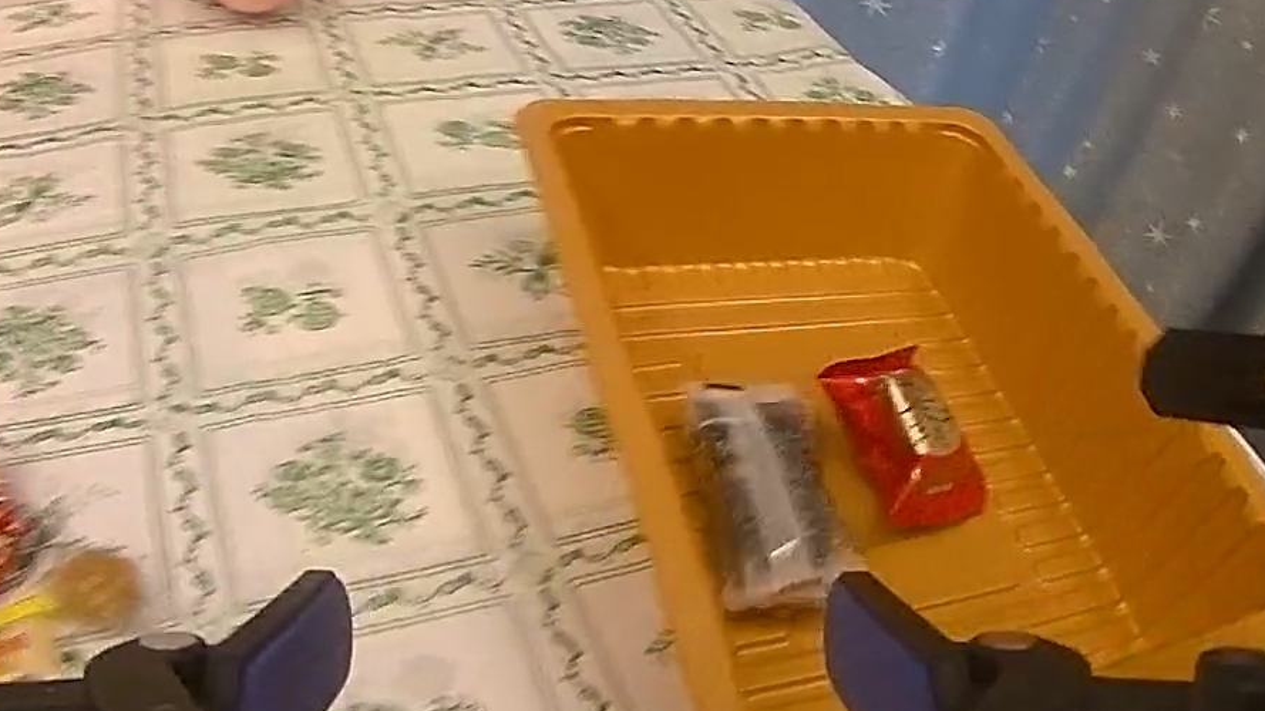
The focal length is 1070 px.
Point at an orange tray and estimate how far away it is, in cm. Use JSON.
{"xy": [726, 239], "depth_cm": 44.1}
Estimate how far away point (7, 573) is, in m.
0.289
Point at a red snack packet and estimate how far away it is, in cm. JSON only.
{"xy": [907, 444], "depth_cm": 34.8}
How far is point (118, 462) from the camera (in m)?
0.330
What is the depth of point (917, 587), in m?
0.341
